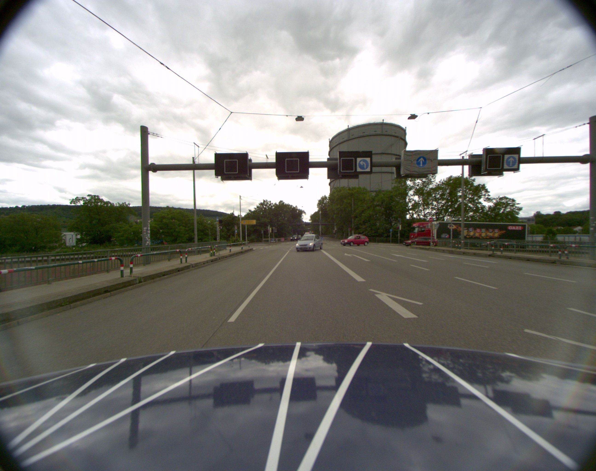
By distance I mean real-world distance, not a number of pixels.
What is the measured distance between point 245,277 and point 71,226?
50147mm

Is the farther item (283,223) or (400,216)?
(283,223)

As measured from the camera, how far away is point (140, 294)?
6.63 meters

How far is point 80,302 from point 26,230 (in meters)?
58.8

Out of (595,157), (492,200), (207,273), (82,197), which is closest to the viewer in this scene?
(207,273)

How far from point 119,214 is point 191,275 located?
172 feet

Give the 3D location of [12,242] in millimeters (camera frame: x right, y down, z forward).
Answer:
(-52915, 912, 38633)

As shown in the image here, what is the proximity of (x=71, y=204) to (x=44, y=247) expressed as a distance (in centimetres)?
1265

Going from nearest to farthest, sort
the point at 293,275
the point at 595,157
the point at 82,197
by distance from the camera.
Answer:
1. the point at 293,275
2. the point at 595,157
3. the point at 82,197

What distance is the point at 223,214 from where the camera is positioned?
49326mm

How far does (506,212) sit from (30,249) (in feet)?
297

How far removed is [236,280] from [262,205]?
200ft

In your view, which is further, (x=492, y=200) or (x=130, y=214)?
(x=130, y=214)

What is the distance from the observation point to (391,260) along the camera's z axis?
1380cm

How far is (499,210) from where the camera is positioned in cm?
3727

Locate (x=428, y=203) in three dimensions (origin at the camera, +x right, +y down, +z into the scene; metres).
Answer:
(23.87, -6.33, 38.51)

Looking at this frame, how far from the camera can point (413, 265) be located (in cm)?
1189

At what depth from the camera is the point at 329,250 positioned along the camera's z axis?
22896mm

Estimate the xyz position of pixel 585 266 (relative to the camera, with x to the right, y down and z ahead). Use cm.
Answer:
(1304, 132, 951)

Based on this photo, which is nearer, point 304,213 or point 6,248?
point 6,248

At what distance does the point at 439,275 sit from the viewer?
8742mm

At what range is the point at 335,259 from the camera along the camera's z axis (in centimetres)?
1438

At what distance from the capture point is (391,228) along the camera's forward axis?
1627 inches
